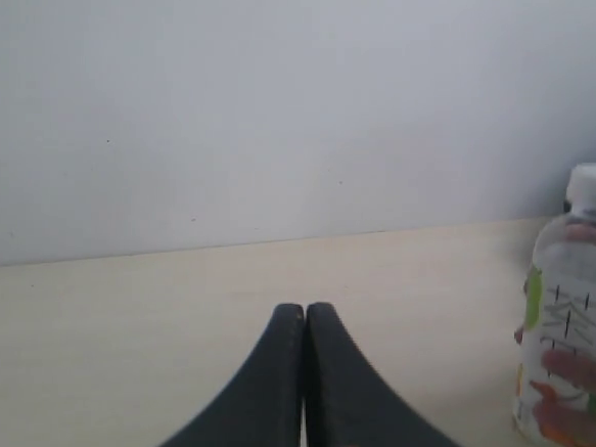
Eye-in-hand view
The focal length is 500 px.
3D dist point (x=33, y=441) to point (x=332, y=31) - 20.5 inches
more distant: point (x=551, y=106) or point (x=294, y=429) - point (x=551, y=106)
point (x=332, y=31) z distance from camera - 24.2 inches
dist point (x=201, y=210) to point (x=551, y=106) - 19.6 inches
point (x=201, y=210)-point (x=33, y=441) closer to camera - point (x=33, y=441)
